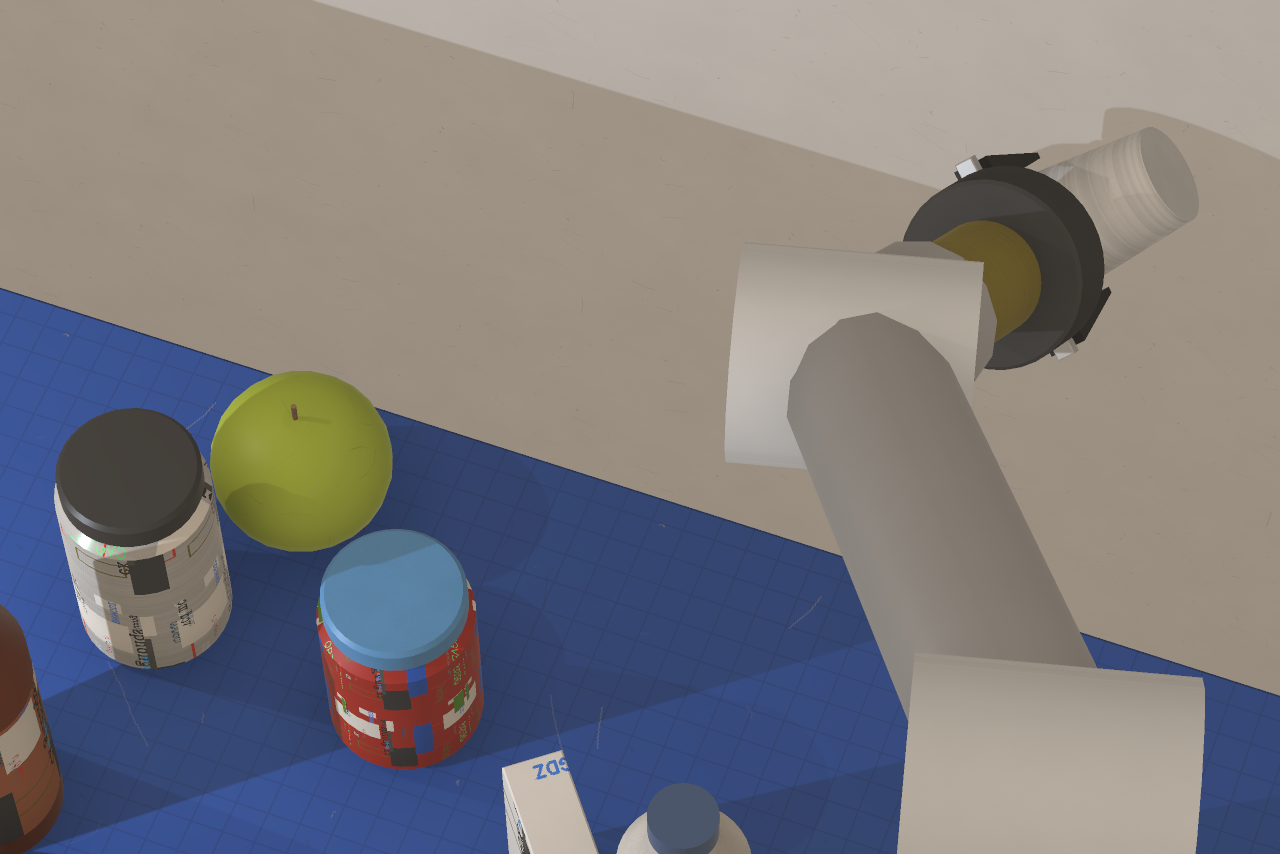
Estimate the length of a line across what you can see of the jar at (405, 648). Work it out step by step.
True span ≈ 6.9 cm
Edges: (322, 661), (478, 637)
Span in the image = √((478 − 322)² + (661 − 637)²) = 158 px
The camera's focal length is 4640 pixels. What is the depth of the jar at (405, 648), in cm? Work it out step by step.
Distance from the camera = focal length × true span ÷ span in the image = 4640 × 6.9 ÷ 158 = 202.6 cm
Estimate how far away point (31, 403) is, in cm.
218.3
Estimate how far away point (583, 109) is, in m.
2.532
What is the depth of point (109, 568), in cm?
202.5
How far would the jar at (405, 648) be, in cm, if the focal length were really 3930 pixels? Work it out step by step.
Distance from the camera = focal length × true span ÷ span in the image = 3930 × 6.9 ÷ 158 = 171.6 cm
